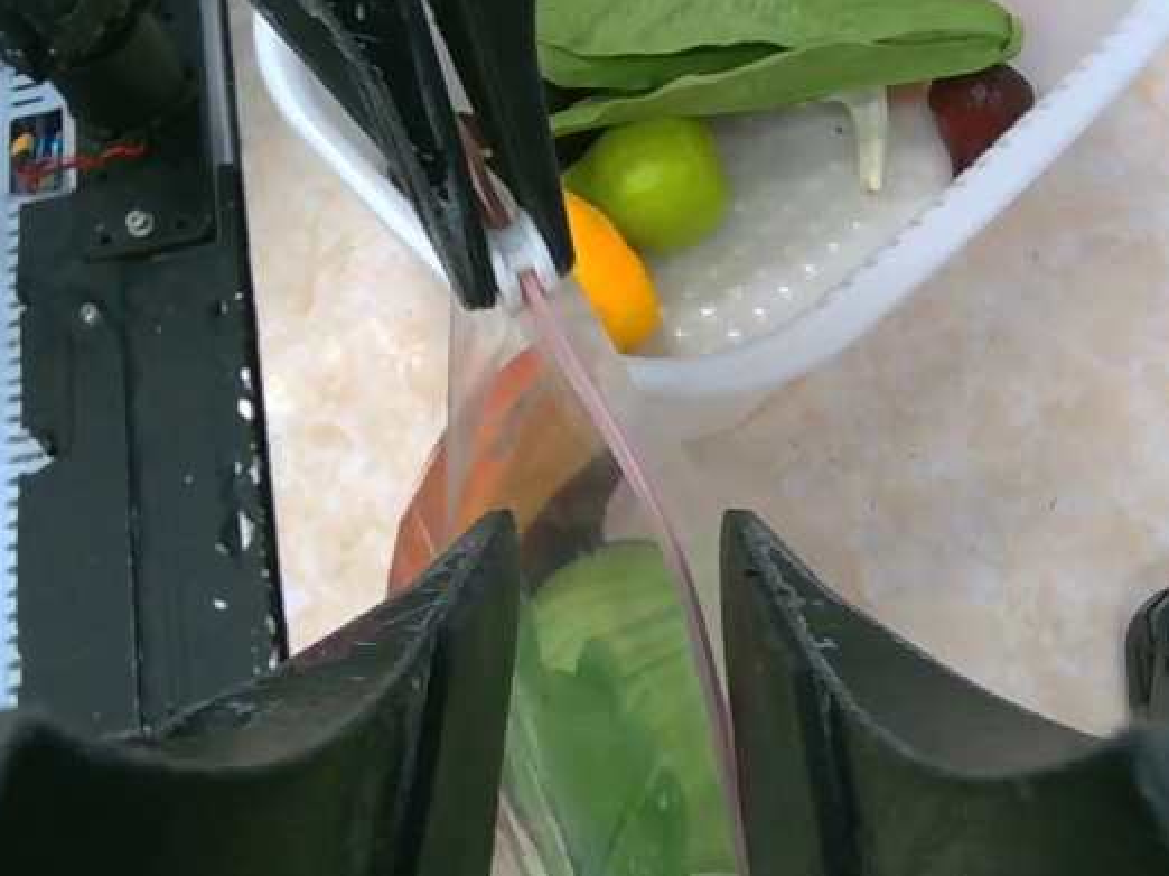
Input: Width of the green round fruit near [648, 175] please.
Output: Approximately 66 mm.
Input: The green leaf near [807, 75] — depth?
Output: Approximately 444 mm.
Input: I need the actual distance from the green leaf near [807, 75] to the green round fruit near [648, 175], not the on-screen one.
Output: Approximately 87 mm.
